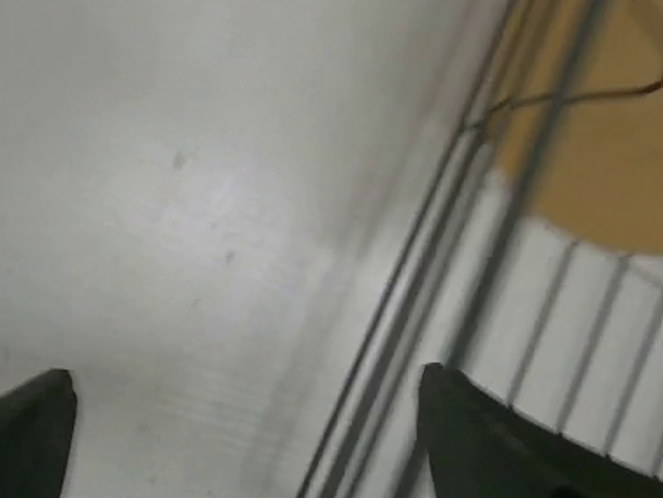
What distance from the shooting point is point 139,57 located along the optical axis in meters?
0.249

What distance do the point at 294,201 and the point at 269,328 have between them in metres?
0.051

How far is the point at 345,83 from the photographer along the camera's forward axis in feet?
0.926

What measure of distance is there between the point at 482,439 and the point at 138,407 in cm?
17.7

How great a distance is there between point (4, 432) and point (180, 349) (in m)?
0.155

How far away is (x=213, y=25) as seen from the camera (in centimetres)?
26.0

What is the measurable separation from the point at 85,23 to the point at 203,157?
6.2 centimetres

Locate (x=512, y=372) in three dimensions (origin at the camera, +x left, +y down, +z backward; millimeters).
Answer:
(-80, 55, -316)

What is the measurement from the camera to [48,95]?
0.237 meters

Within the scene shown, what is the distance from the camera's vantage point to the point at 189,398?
259 millimetres

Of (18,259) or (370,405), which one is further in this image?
(370,405)

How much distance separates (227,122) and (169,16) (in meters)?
0.043

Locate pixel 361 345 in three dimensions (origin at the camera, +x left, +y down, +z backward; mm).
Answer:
(-12, 40, -287)

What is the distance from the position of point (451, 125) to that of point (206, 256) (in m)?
0.119

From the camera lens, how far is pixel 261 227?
26.9cm

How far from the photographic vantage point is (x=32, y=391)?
4.76 inches

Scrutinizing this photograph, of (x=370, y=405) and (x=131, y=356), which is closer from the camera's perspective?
(x=131, y=356)

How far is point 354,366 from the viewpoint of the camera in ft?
0.938

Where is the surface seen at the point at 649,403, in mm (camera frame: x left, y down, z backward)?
(-155, 76, -348)

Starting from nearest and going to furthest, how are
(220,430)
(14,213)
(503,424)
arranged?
(503,424) → (14,213) → (220,430)

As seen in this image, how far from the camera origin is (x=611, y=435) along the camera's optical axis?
0.339 metres

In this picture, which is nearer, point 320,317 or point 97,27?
point 97,27

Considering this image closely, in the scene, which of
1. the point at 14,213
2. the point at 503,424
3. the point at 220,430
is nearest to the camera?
the point at 503,424
